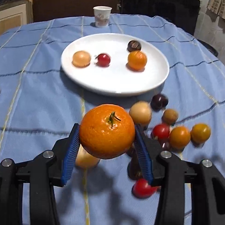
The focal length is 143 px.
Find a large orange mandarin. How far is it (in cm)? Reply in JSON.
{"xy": [107, 131], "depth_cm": 9.6}
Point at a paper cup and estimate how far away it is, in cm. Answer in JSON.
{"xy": [102, 16], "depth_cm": 51.1}
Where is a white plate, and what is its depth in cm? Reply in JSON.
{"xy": [115, 83], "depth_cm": 30.2}
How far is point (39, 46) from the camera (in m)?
0.420
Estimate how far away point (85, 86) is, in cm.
25.2
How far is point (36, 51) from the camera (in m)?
0.398
